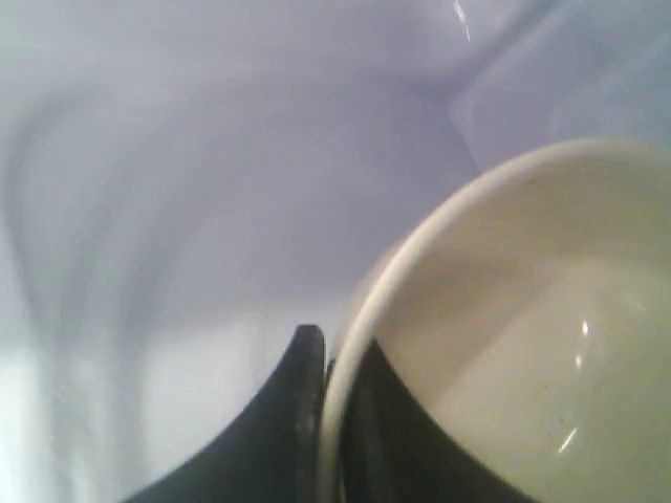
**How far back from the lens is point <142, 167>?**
237 mm.

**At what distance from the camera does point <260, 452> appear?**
69 mm.

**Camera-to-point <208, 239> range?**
240 mm.

